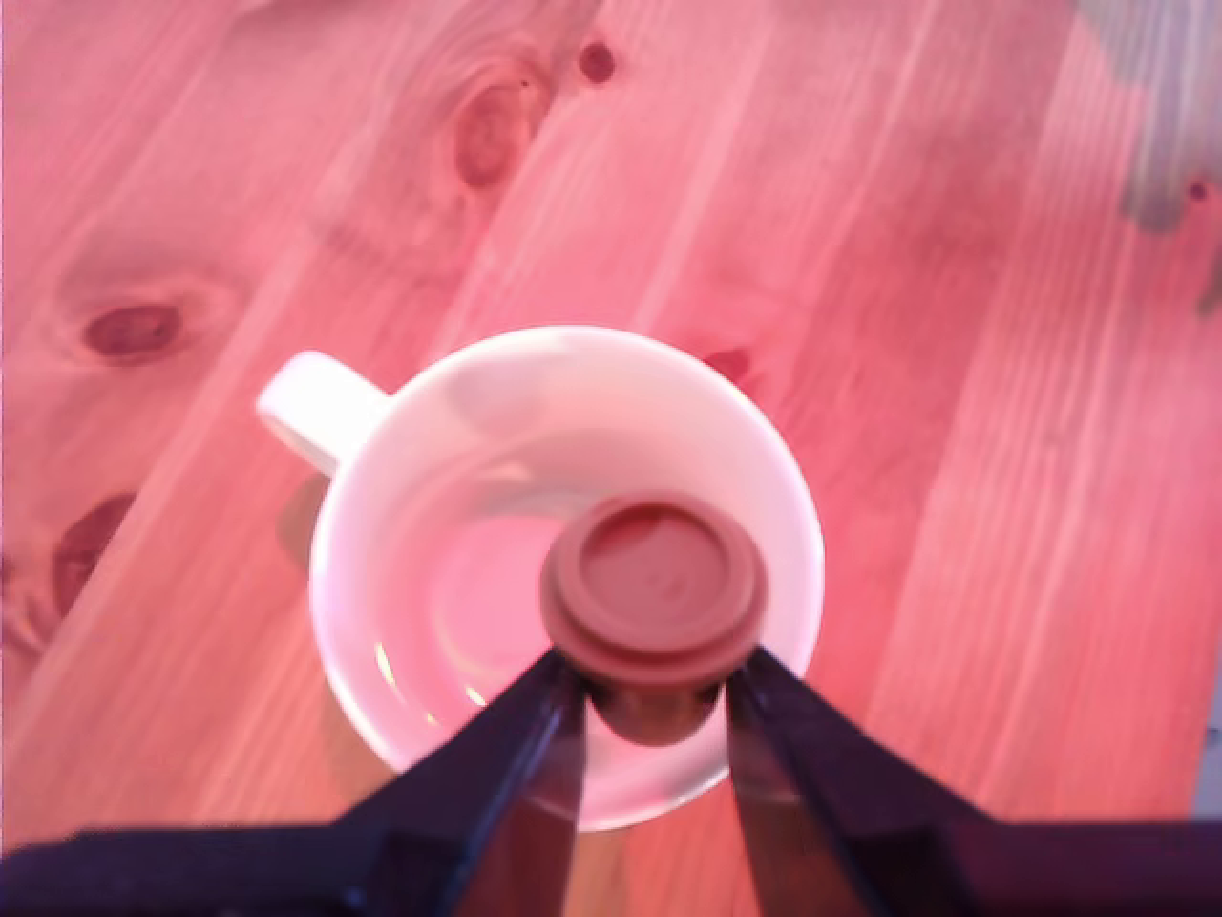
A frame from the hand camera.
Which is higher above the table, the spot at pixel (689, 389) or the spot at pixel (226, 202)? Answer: the spot at pixel (689, 389)
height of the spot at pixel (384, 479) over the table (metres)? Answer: 0.073 m
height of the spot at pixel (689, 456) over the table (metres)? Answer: 0.062 m
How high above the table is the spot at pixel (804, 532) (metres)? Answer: 0.078 m
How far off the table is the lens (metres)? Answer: 0.217 m
